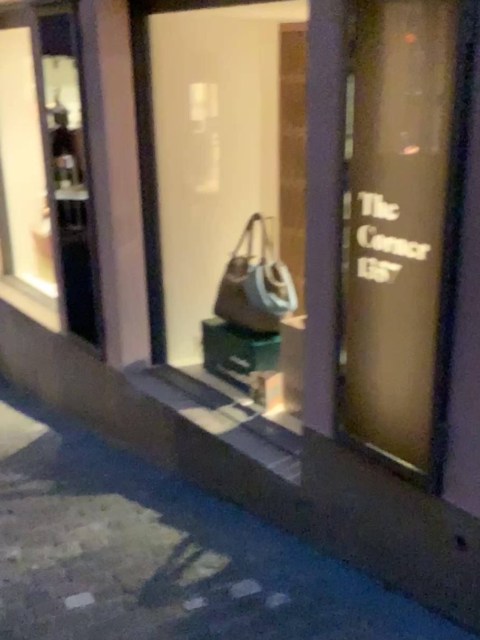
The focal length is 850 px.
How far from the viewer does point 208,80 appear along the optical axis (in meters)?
4.12

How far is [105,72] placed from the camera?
3.83m

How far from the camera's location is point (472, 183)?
2.02 meters

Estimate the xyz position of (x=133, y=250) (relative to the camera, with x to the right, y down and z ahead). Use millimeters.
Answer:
(-505, -326, 4065)

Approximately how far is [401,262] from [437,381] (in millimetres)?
334

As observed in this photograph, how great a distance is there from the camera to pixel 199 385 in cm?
380

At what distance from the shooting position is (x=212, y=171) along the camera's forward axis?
4234mm

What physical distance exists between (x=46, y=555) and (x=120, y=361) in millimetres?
1236

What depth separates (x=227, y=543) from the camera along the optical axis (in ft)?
9.85

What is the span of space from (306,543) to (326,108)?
1.47m

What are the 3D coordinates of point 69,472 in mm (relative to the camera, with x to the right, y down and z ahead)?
(-785, 702, 3919)

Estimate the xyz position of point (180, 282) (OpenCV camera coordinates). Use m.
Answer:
(-0.30, -0.19, 4.25)

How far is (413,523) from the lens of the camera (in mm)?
2443

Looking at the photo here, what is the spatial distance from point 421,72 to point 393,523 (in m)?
1.30

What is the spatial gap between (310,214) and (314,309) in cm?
30

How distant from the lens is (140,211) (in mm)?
4062

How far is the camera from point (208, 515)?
130 inches
